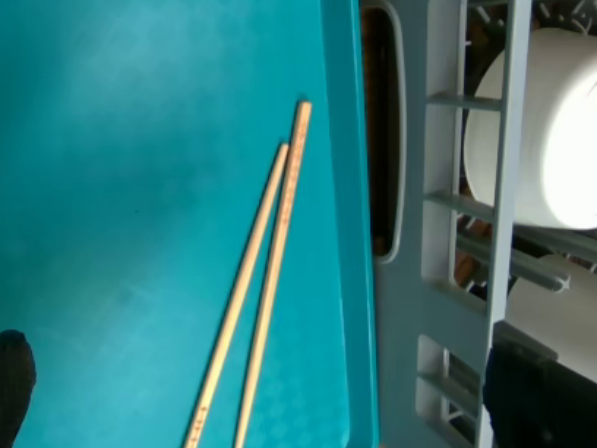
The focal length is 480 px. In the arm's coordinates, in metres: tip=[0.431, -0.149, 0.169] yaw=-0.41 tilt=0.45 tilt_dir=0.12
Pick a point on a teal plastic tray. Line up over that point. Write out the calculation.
Teal plastic tray: at (56, 71)
Where the gripper would land: (134, 180)
Offset right in the picture ≈ -0.034 m
Offset up in the picture ≈ 0.056 m
Picture right, in the arm's axes = (cos(yaw), sin(yaw)) = (cos(-0.41), sin(-0.41)) = (0.917, -0.399)
Picture up, in the arm's axes = (-sin(yaw), cos(yaw)) = (0.399, 0.917)
Move = offset right · picture right + offset up · picture up = -0.034 · (0.917, -0.399) + 0.056 · (0.399, 0.917) = (-0.009, 0.065) m
Target = tip + move = (0.431, -0.149) + (-0.009, 0.065) = (0.422, -0.084) m
Length of the move = √((-0.009)² + 0.065²) = 0.066 m
Lined up already (within 0.02 m)? 0.066 ≥ 0.02, so no
